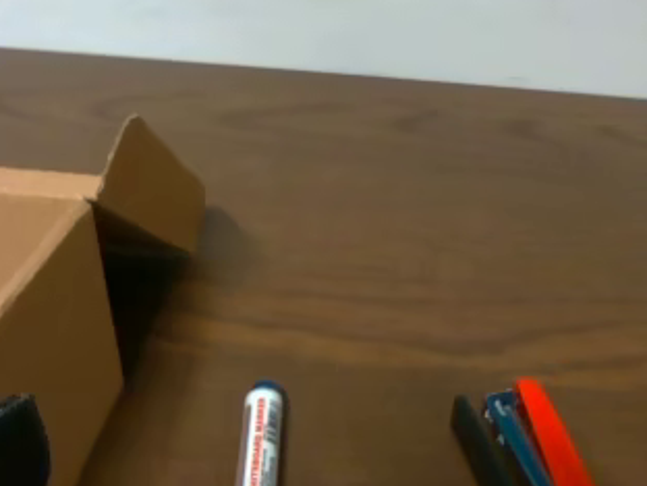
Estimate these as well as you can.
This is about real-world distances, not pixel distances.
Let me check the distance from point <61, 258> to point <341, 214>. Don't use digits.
Twenty-one centimetres
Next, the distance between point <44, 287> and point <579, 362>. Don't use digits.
Twenty-four centimetres
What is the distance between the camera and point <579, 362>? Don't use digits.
Thirty-three centimetres
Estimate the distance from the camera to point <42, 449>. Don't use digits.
Ten centimetres
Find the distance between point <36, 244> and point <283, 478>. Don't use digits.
Thirteen centimetres
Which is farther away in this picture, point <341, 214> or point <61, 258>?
Point <341, 214>
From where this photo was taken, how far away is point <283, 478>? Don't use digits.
Twenty-seven centimetres
